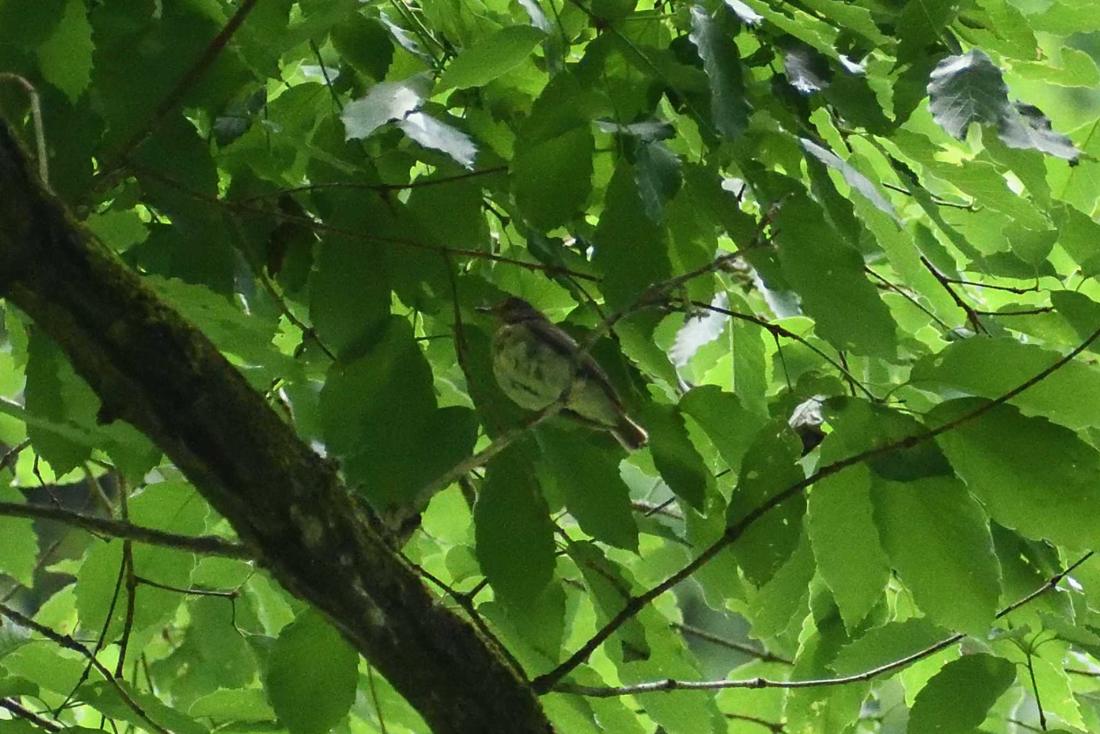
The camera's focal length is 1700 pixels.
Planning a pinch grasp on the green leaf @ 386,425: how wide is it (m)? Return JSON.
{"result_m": 0.084}
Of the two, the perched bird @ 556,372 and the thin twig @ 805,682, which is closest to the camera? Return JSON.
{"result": "thin twig"}
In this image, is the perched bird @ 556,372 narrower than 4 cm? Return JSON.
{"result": false}
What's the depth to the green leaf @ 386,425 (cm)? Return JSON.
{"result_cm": 94.7}
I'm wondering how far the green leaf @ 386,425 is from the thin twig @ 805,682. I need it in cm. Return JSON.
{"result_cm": 30.5}
